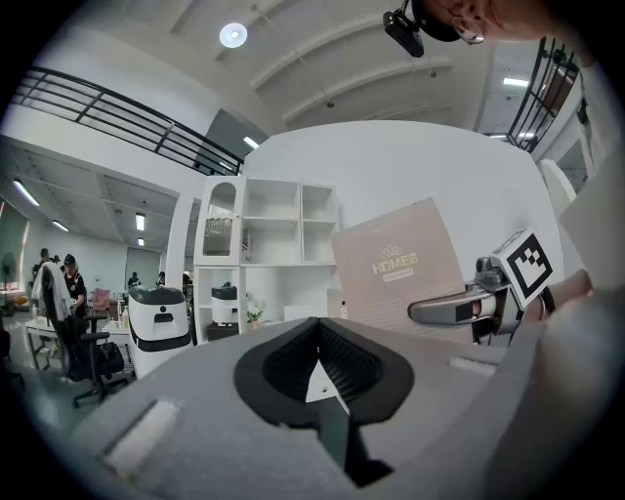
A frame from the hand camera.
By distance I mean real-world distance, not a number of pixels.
[request] Estimate the distance that separates the spot at x=448, y=288 and the spot at x=428, y=273.
[reply] About 3.5 cm
[request] Tell me the distance from the viewpoint to the spot at x=334, y=356.
[reply] About 8.4 cm
[request] Is the spot at x=252, y=292 more than 360 cm from where the picture was taken? Reply YES or NO.
[reply] NO
[request] Who's farther from the camera here, the spot at x=402, y=251 or the spot at x=248, y=349?
[reply] The spot at x=402, y=251
[request] I want to know how far the spot at x=402, y=251 is from the spot at x=252, y=292.
[reply] About 201.9 cm
[request] Which is nearest the camera out of the spot at x=345, y=376 and the spot at x=448, y=288?
[reply] The spot at x=345, y=376
[request] At what distance from the camera does the spot at x=428, y=273 appear?
[reply] About 17.5 cm
